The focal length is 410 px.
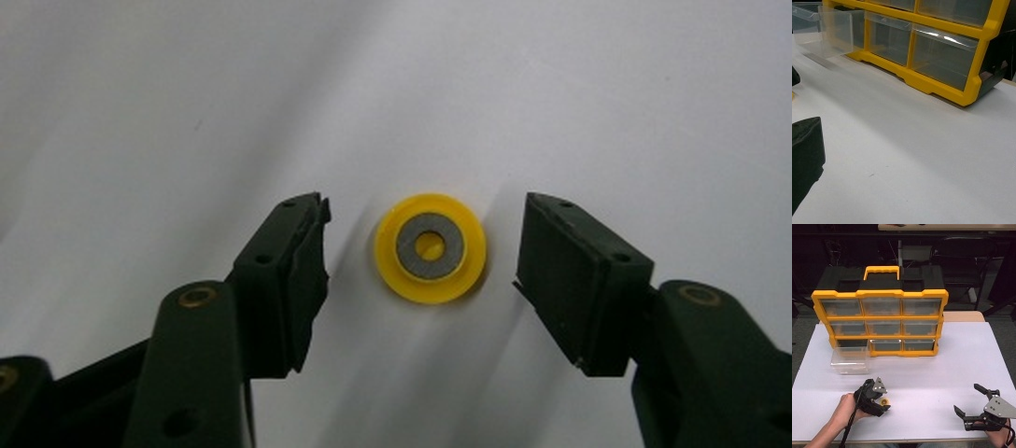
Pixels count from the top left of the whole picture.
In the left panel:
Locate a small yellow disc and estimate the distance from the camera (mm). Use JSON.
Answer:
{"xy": [430, 248], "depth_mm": 110}

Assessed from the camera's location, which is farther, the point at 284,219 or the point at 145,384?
the point at 284,219

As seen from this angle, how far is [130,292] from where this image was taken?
0.115 m

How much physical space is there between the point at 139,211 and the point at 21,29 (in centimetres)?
7.8

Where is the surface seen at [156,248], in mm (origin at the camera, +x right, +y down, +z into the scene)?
(-70, 7, 117)

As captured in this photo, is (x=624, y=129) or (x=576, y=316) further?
(x=624, y=129)

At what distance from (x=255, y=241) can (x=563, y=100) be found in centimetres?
9.9

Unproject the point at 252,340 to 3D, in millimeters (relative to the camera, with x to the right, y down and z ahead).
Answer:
(-26, 21, 75)

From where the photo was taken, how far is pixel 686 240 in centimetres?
11.4

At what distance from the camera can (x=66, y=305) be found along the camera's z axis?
114 mm

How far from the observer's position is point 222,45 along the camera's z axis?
129mm

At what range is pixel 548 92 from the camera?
12.3cm

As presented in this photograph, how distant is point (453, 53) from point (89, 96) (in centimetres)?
11.6

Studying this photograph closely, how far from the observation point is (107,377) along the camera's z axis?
6.3 centimetres

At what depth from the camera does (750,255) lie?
0.368ft

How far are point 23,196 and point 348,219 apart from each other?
3.89 inches

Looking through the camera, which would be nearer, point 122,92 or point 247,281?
point 247,281

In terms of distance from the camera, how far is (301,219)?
8.8 cm
